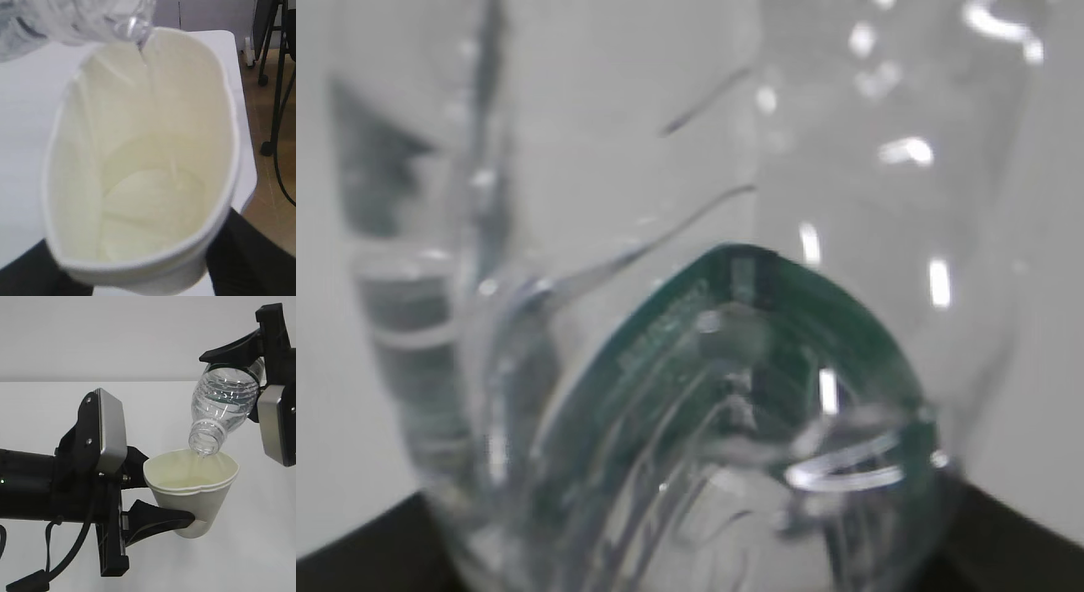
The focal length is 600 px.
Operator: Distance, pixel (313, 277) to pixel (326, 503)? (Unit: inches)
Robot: 5.6
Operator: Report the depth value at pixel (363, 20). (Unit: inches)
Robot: 13.0
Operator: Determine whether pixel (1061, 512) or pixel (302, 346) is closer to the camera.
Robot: pixel (1061, 512)
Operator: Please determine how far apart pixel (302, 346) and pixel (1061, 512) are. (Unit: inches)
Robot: 15.9
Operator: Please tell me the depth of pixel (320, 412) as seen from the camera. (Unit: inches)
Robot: 14.1
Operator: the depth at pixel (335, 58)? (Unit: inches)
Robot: 12.8
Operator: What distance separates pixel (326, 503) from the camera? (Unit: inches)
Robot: 14.6
